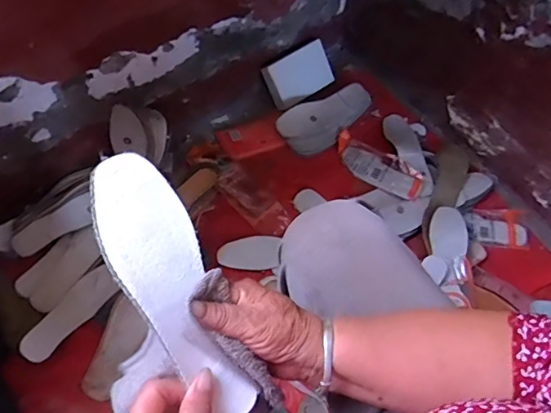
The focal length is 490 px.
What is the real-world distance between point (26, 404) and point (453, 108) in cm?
100.5

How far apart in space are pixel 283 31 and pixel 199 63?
21.8cm

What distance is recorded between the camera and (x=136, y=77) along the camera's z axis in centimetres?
89.1

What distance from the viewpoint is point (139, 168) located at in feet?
1.283

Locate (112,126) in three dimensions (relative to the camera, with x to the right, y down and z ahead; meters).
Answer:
(-0.309, -0.150, 0.925)

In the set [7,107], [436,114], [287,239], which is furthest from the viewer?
[436,114]

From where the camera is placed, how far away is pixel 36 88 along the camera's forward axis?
0.763 metres

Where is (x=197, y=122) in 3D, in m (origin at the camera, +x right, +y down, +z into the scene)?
(-0.175, -0.190, 1.105)

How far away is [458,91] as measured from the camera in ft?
3.399

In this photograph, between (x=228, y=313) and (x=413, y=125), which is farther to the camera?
(x=413, y=125)

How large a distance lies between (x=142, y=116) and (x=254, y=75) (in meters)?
0.314

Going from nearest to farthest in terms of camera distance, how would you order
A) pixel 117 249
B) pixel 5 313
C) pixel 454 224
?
pixel 117 249 < pixel 5 313 < pixel 454 224

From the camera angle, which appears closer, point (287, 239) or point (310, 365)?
point (310, 365)

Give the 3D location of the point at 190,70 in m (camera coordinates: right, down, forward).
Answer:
(-0.169, -0.269, 0.977)

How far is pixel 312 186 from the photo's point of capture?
1.037 m

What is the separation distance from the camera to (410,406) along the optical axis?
379 millimetres

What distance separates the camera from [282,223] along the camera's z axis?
990 millimetres

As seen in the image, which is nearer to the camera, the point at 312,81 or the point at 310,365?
the point at 310,365

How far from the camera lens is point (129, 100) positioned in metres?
0.899

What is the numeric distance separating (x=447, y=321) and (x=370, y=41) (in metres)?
0.918

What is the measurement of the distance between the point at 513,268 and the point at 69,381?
847 mm

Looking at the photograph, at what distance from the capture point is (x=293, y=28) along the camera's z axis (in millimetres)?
1093

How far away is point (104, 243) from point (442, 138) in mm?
918
